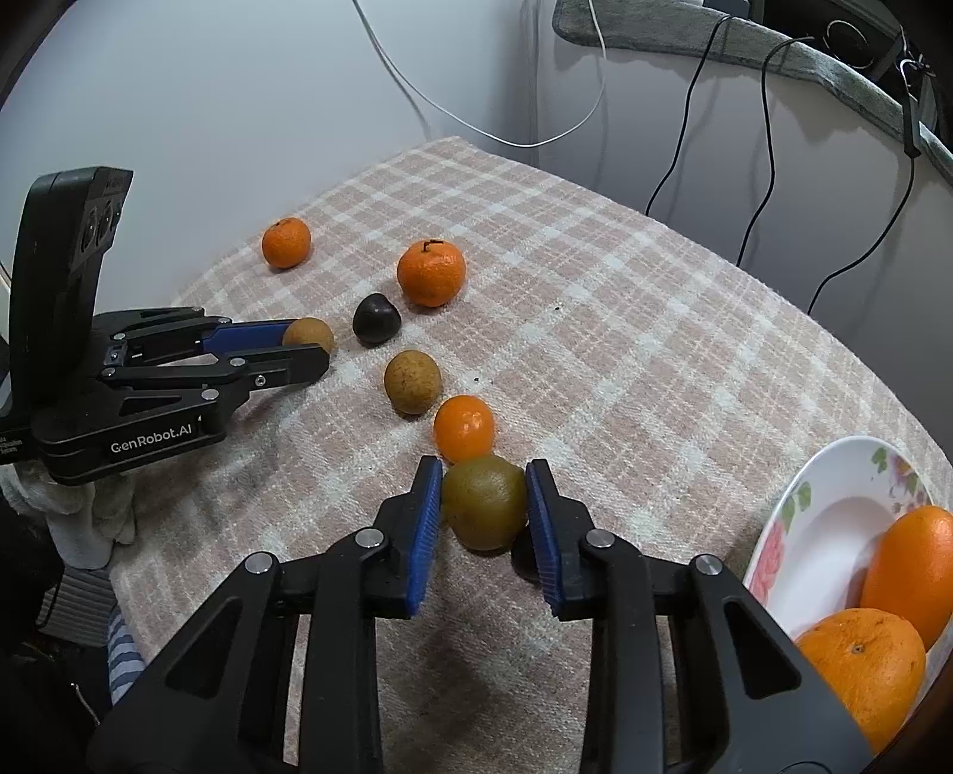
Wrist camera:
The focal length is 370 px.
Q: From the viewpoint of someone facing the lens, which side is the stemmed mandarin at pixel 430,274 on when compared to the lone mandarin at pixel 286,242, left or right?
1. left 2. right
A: 1.
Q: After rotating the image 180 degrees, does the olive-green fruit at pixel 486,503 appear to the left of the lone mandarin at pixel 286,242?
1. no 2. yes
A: 2.
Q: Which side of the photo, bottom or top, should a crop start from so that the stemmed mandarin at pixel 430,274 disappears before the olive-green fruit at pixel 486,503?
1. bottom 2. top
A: 2.
